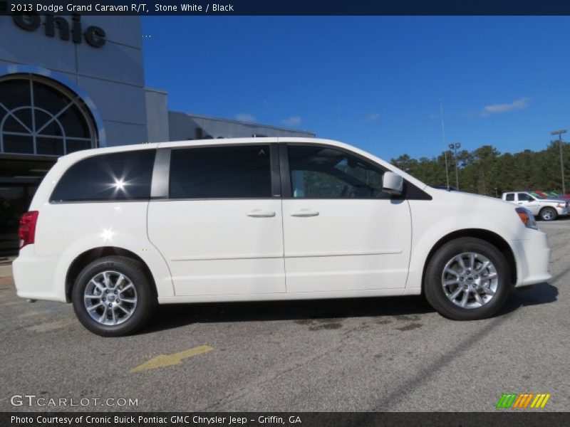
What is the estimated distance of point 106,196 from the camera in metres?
3.87

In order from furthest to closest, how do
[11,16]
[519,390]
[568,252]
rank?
[11,16] → [568,252] → [519,390]

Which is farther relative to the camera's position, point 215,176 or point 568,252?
point 568,252

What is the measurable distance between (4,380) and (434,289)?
3.64m

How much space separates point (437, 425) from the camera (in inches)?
86.6

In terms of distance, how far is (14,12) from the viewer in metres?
10.1

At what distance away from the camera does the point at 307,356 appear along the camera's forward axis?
10.4ft

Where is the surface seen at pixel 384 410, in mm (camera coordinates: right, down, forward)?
(590, 1174, 2373)

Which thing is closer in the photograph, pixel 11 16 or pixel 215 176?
pixel 215 176

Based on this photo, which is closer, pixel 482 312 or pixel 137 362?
pixel 137 362

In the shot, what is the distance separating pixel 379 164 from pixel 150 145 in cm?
234

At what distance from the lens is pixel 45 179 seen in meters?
3.99

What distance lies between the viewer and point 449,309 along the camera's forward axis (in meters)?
3.81

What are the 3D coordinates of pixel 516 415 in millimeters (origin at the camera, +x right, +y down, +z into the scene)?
(1322, 1155, 2285)

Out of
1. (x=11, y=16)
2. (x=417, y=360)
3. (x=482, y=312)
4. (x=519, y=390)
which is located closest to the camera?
(x=519, y=390)

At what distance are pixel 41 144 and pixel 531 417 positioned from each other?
483 inches

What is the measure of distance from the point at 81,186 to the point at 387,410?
11.0ft

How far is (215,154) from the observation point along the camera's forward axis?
3986 mm

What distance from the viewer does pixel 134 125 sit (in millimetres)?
12531

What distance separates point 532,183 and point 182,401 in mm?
64088

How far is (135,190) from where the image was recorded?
153 inches

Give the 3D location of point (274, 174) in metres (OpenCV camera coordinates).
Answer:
(-0.10, -0.39, 3.90)

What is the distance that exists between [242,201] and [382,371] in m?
1.91
